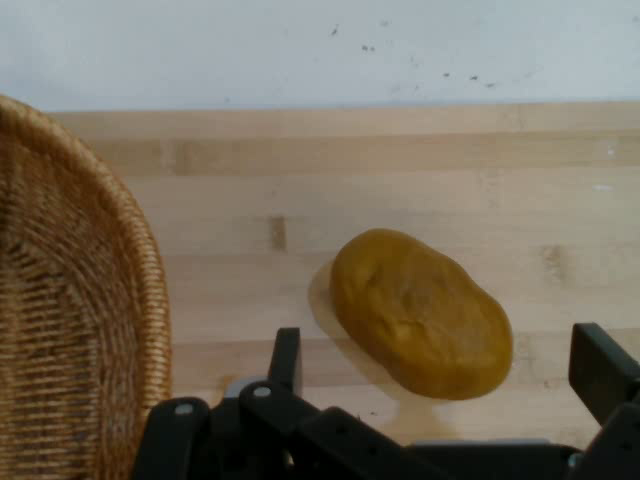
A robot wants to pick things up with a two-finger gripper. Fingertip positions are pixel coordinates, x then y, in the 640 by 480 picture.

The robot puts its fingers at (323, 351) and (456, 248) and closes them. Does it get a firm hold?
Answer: Yes

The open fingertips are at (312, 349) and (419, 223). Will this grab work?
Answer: Yes

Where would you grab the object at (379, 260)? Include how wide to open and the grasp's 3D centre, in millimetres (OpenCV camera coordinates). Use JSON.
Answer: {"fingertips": [[374, 400], [449, 252]], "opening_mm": 83, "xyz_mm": [45, 40, 290]}

